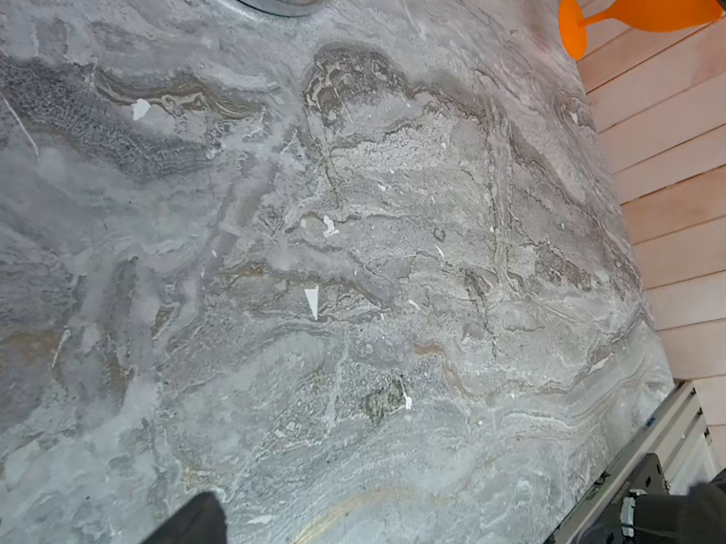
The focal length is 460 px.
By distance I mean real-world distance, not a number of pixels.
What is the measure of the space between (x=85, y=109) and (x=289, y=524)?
21.9 centimetres

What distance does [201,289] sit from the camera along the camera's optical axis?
0.862ft

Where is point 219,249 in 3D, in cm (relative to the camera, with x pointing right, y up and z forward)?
(-7.5, 1.2, 27.3)

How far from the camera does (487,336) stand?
386 millimetres

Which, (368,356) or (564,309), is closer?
(368,356)

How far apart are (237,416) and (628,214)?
2.230 feet

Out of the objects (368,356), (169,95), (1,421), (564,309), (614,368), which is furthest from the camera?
(614,368)

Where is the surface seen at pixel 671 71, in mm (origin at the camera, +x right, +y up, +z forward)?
(466, 284, 615)

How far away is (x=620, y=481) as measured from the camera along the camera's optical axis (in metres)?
0.451

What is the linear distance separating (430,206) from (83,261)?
234 millimetres

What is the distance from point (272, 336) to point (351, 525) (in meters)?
0.111

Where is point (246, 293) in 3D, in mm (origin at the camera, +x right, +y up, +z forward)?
(-61, -10, 276)

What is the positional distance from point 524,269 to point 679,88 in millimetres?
437

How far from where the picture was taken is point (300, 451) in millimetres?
272

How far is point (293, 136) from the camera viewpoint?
31.8 cm

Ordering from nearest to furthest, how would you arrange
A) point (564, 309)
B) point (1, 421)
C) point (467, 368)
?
point (1, 421), point (467, 368), point (564, 309)

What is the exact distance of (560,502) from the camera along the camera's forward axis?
15.50 inches

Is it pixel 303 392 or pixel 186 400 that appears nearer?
pixel 186 400

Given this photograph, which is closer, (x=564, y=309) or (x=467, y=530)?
(x=467, y=530)

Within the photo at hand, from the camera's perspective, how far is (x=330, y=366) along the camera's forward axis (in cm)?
29.4

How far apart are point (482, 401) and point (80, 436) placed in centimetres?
25.6

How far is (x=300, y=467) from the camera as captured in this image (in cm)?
27.0

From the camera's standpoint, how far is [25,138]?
0.770 ft
